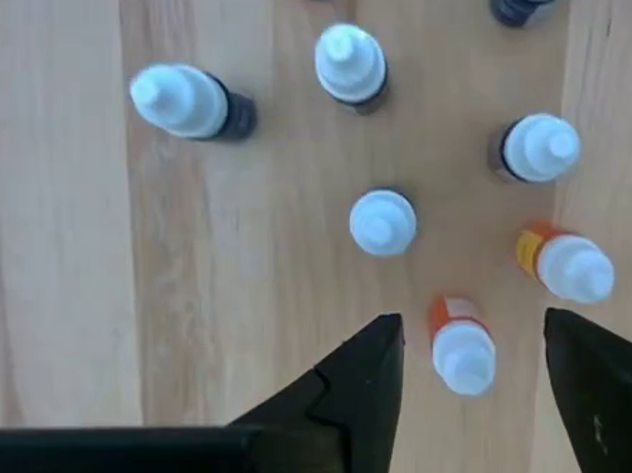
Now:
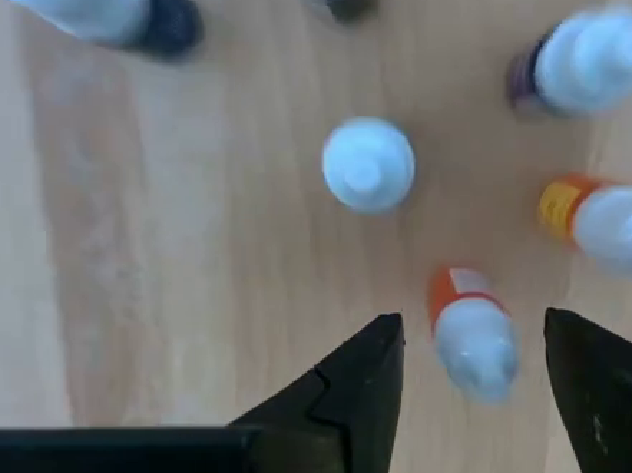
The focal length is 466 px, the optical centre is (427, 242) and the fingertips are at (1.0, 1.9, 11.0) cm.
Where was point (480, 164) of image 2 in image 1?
[468, 217]
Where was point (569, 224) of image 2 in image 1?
[535, 263]
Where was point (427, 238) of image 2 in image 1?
[428, 274]
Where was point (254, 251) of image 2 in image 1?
[292, 285]
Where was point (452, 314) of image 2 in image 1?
[447, 333]
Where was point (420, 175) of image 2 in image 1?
[421, 228]
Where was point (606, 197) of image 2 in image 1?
[559, 243]
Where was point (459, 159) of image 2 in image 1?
[452, 214]
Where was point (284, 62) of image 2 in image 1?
[318, 142]
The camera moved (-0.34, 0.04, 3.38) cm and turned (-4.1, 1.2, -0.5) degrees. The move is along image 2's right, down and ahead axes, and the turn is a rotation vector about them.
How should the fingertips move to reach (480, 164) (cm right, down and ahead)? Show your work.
In image 1: (468, 217)
Lens distortion: small
Corrected for the turn = (468, 217) rotated by (4.1, -1.2, 0.5) degrees = (459, 184)
Shift in x = 459 − 480 = -21 px
Pixels from centre = 459 − 427 = 32 px
Depth = (focal length × move right − pixels from centre × move ahead) ÷ shift = (466 × (-0.34) − 32 × 3.38) ÷ (-21) = (-158.44 − 108.16) ÷ (-21) = -266.6 ÷ (-21) = 12.7 cm
Right of the camera = (x − centre x) × depth ÷ focal length = (480 − 427) × 12.7 ÷ 466 = 1.4 cm
Down from the camera = (y − centre y) × depth ÷ focal length = (164 − 242) × 12.7 ÷ 466 = -2.1 cm
Offset = (right, down, depth) − fingertips = (1.4, -2.1, 12.7) − (1.0, 1.9, 11.0) = (0.4, -4.0, 1.7) cm
Would the fingertips close on that exact spot? no
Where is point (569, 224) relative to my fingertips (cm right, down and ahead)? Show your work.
In image 1: (535, 263)
Lens distortion: small
Corrected for the turn = (535, 263) rotated by (4.1, -1.2, 0.5) degrees = (525, 231)
Shift in x = 525 − 569 = -44 px
Pixels from centre = 525 − 427 = 98 px
Depth = (focal length × move right − pixels from centre × move ahead) ÷ shift = (466 × (-0.34) − 98 × 3.38) ÷ (-44) = (-158.44 − 331.24) ÷ (-44) = -489.68 ÷ (-44) = 11.1 cm
Right of the camera = (x − centre x) × depth ÷ focal length = (569 − 427) × 11.1 ÷ 466 = 3.4 cm
Down from the camera = (y − centre y) × depth ÷ focal length = (224 − 242) × 11.1 ÷ 466 = -0.4 cm
Offset = (right, down, depth) − fingertips = (3.4, -0.4, 11.1) − (1.0, 1.9, 11.0) = (2.4, -2.3, 0.1) cm
Would the fingertips close on that exact spot? no
